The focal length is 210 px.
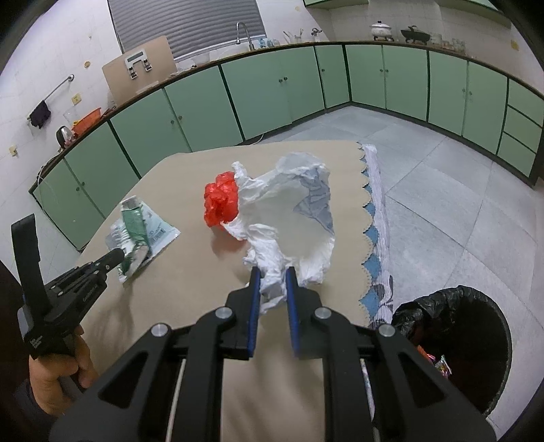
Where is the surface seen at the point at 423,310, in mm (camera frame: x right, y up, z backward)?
(286, -168, -291)

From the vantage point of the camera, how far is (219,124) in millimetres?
1442

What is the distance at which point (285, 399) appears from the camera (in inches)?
4.56

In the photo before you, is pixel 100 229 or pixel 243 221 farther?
pixel 100 229

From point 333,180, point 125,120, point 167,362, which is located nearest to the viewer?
point 167,362

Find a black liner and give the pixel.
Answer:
(452, 299)

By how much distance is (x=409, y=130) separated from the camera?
135.4cm

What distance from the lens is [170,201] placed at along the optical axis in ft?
1.163

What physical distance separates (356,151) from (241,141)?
4.811 feet

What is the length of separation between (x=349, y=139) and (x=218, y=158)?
1.294m

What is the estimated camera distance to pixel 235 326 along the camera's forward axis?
7.2 centimetres

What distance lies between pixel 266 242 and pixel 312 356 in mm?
75

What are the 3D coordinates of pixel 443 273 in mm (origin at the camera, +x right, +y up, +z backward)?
(655, -199, -579)

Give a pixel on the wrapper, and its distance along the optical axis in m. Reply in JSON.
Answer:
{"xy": [139, 231], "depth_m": 0.260}

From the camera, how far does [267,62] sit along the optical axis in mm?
1310

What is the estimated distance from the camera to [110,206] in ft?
4.126

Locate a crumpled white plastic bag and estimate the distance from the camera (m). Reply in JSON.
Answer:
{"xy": [282, 207], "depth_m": 0.124}

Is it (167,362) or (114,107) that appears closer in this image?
(167,362)

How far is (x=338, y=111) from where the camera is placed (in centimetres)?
191.0

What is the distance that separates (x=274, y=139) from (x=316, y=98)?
0.653 m
